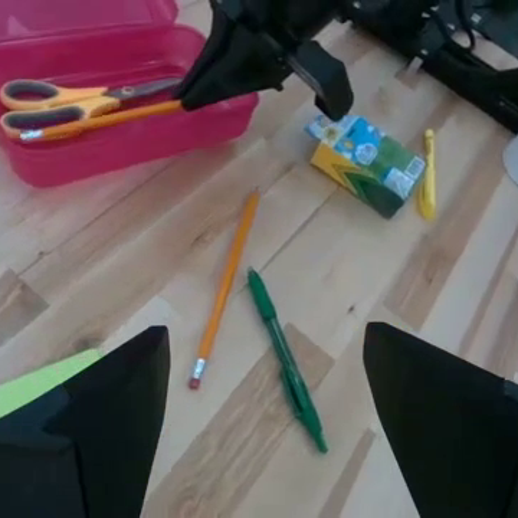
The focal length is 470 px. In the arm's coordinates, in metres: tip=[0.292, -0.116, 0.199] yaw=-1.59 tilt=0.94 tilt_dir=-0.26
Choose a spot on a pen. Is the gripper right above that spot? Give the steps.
Pen: at (295, 389)
Where the gripper would land: (131, 471)
Gap right in the picture ≈ 0.109 m
Gap up in the picture ≈ 0.057 m
Picture right, in the arm's axes = (cos(yaw), sin(yaw)) = (cos(-1.59), sin(-1.59)) = (-0.019, -1.000)
Picture up, in the arm's axes = (-sin(yaw), cos(yaw)) = (1.000, -0.019)
Move = gap right * picture right + gap up * picture up = 0.109 * (-0.019, -1.000) + 0.057 * (1.000, -0.019) = (0.055, -0.110) m
Goal = tip + move = (0.292, -0.116) + (0.055, -0.110) = (0.347, -0.226) m
Length of the move = sqrt(0.055^2 + (-0.110)^2) = 0.123 m
Lined up (within 0.02 m)? 0.123 >= 0.02, so no
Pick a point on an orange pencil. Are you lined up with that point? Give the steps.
Orange pencil: at (251, 207)
Where the gripper would land: (131, 471)
Gap right in the picture ≈ 0.082 m
Gap up in the picture ≈ 0.217 m
Picture right, in the arm's axes = (cos(yaw), sin(yaw)) = (cos(-1.59), sin(-1.59)) = (-0.019, -1.000)
Picture up, in the arm's axes = (-sin(yaw), cos(yaw)) = (1.000, -0.019)
Move = gap right * picture right + gap up * picture up = 0.082 * (-0.019, -1.000) + 0.217 * (1.000, -0.019) = (0.215, -0.086) m
Goal = tip + move = (0.292, -0.116) + (0.215, -0.086) = (0.507, -0.202) m
Length of the move = sqrt(0.215^2 + (-0.086)^2) = 0.232 m
Lined up (within 0.02 m)? 0.232 >= 0.02, so no
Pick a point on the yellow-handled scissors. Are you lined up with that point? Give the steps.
Yellow-handled scissors: at (46, 105)
Where the gripper would land: (131, 471)
Gap right in the picture ≈ -0.102 m
Gap up in the picture ≈ 0.281 m
Picture right, in the arm's axes = (cos(yaw), sin(yaw)) = (cos(-1.59), sin(-1.59)) = (-0.019, -1.000)
Picture up, in the arm's axes = (-sin(yaw), cos(yaw)) = (1.000, -0.019)
Move = gap right * picture right + gap up * picture up = -0.102 * (-0.019, -1.000) + 0.281 * (1.000, -0.019) = (0.283, 0.097) m
Goal = tip + move = (0.292, -0.116) + (0.283, 0.097) = (0.575, -0.019) m
Length of the move = sqrt(0.283^2 + 0.097^2) = 0.299 m
Lined up (within 0.02 m)? 0.299 >= 0.02, so no
